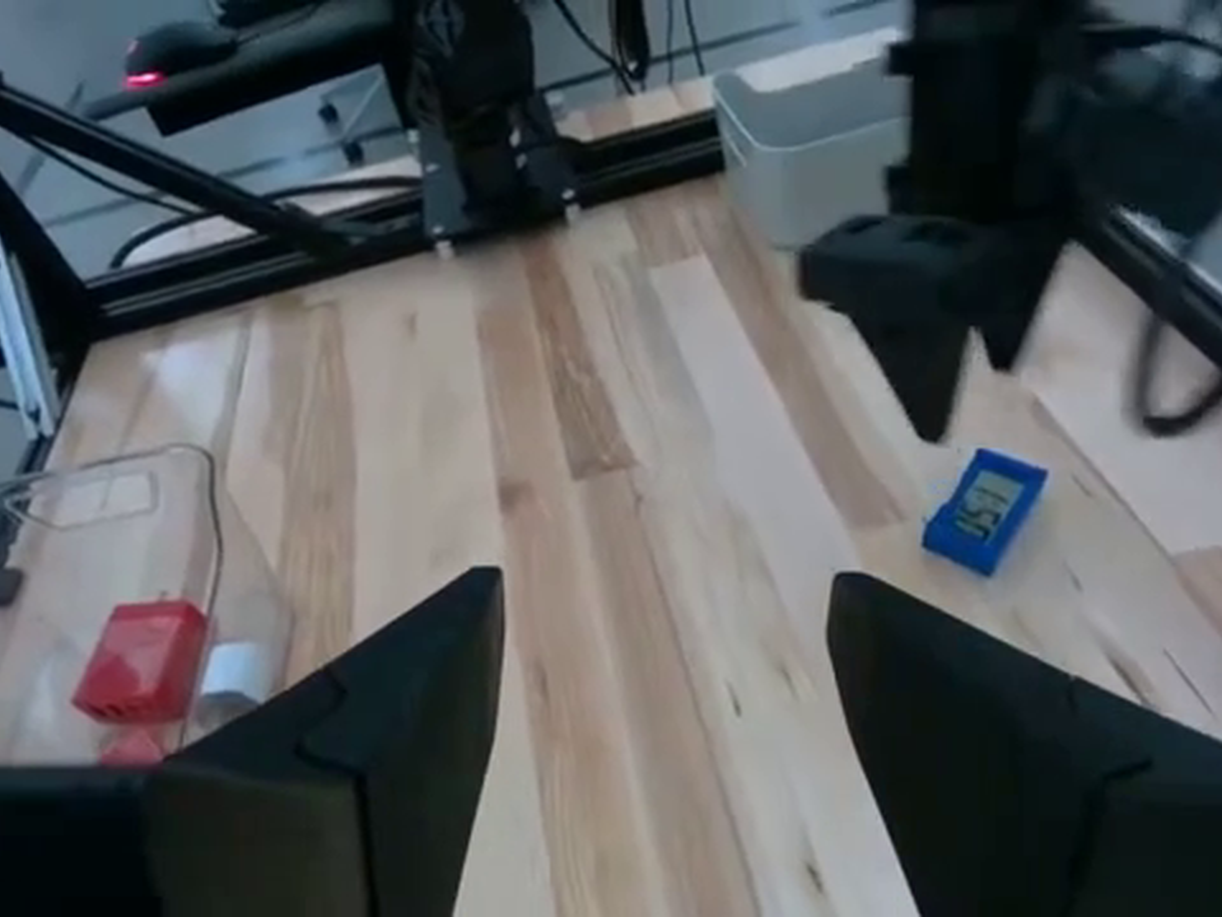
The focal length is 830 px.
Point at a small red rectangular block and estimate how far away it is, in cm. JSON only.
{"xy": [136, 689], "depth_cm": 40.1}
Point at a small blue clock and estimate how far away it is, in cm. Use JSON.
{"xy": [973, 526], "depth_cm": 39.5}
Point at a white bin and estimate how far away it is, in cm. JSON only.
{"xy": [803, 161], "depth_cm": 53.6}
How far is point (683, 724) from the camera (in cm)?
36.8
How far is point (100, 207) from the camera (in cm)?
294.2
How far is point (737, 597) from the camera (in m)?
0.41
